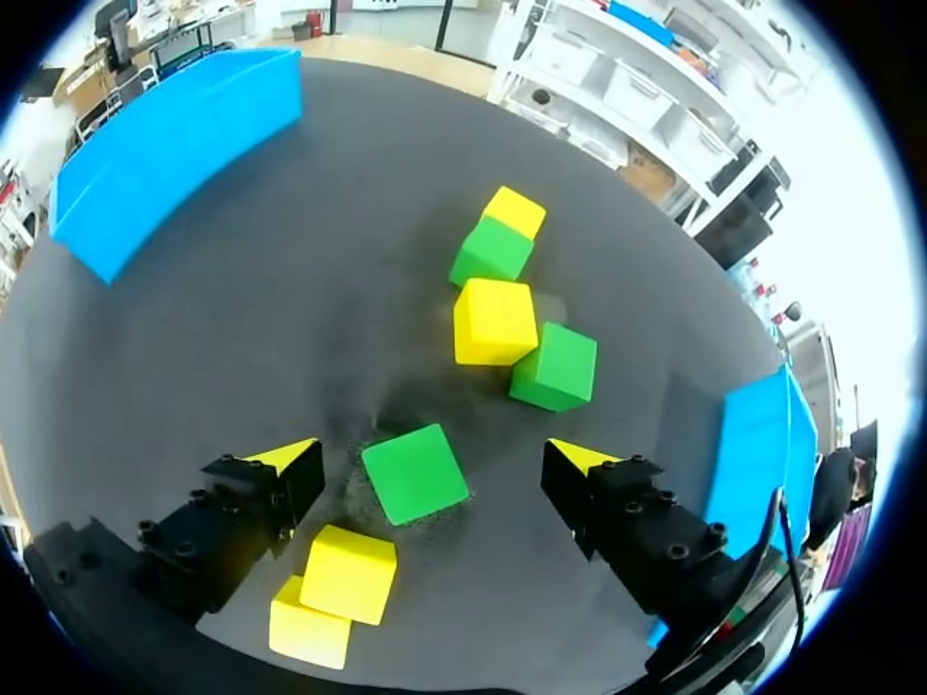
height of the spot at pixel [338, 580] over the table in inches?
1.3 inches.

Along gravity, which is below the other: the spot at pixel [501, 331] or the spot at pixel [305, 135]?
The spot at pixel [305, 135].

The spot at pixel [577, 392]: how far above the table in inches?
1.1 inches.

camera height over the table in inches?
5.2 inches.

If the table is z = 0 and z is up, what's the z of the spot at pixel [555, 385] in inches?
1.1 inches.

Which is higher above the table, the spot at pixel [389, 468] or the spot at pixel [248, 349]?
The spot at pixel [389, 468].

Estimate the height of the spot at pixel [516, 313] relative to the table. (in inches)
1.1 inches.

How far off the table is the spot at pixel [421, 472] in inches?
1.2 inches.

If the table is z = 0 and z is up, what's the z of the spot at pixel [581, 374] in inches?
1.1 inches.

